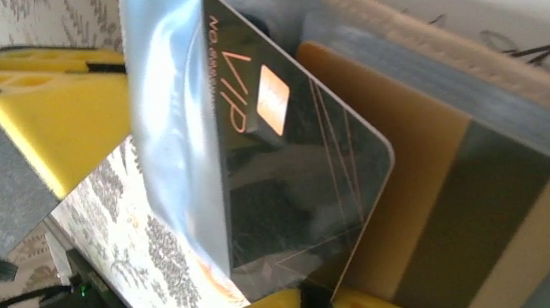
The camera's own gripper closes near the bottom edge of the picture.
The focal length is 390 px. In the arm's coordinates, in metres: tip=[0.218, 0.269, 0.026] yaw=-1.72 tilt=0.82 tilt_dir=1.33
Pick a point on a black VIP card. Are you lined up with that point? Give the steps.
Black VIP card: at (289, 178)
Going straight down, the gripper lands at: (315, 306)
Offset right in the image ≈ -0.003 m
Offset up in the image ≈ 0.034 m
Image right, in the arm's axes = (cos(yaw), sin(yaw)) = (cos(-1.72), sin(-1.72)) = (-0.149, -0.989)
Image up, in the arm's axes = (-sin(yaw), cos(yaw)) = (0.989, -0.149)
Move = offset right * image right + offset up * image up = -0.003 * (-0.149, -0.989) + 0.034 * (0.989, -0.149) = (0.034, -0.002) m
Target = tip + move = (0.218, 0.269) + (0.034, -0.002) = (0.252, 0.267) m
Length of the move = sqrt(0.034^2 + (-0.002)^2) = 0.034 m
Lined up (within 0.02 m)? 0.034 >= 0.02, so no
